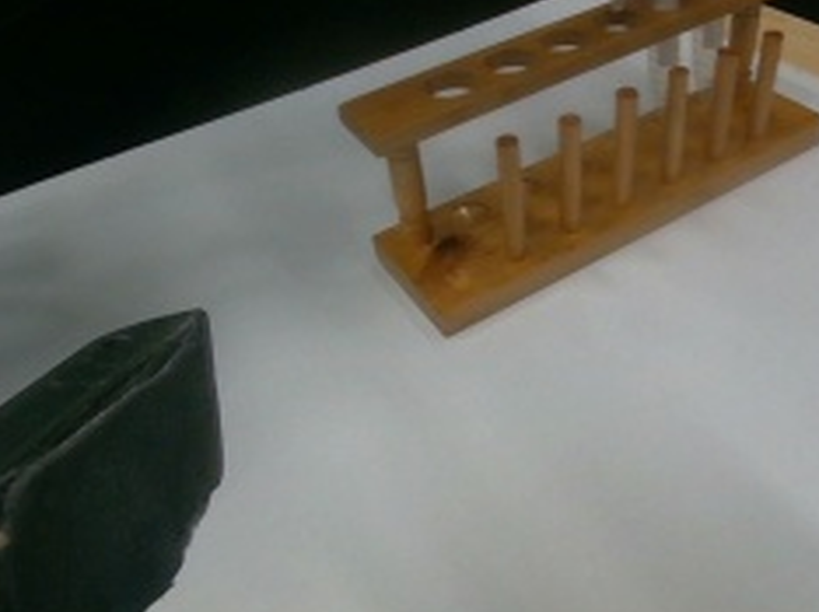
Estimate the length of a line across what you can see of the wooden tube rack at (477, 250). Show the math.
Actual size ≈ 19.3 cm
Edge pixels: (401, 216), (776, 70)
Size in pixels = √((776 - 401)² + (216 - 70)²) = 402 px
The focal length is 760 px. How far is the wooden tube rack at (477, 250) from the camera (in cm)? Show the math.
Depth = focal length × actual size / size in pixels = 760 × 19.3 / 402 = 36.5 cm
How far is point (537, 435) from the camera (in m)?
0.286
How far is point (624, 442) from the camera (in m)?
0.281
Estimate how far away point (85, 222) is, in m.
0.411
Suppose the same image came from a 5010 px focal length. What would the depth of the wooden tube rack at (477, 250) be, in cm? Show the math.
Depth = focal length × actual size / size in pixels = 5010 × 19.3 / 402 = 240.5 cm
